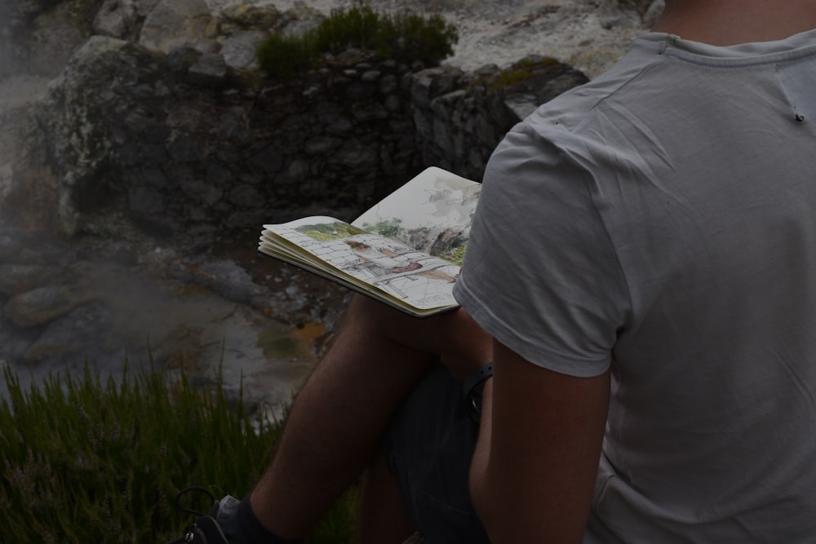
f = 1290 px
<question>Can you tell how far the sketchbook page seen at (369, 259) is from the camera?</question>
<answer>It's about 126.1 cm away.</answer>
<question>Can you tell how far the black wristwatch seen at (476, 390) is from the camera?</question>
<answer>It's about 120.4 cm away.</answer>
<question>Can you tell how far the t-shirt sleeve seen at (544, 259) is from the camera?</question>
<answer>It's about 95.8 cm away.</answer>
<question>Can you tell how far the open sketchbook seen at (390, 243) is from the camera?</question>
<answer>It's about 133.8 cm away.</answer>
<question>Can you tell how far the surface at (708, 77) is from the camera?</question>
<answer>It's about 95.2 cm away.</answer>
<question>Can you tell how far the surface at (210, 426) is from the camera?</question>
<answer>It's about 182.3 cm away.</answer>
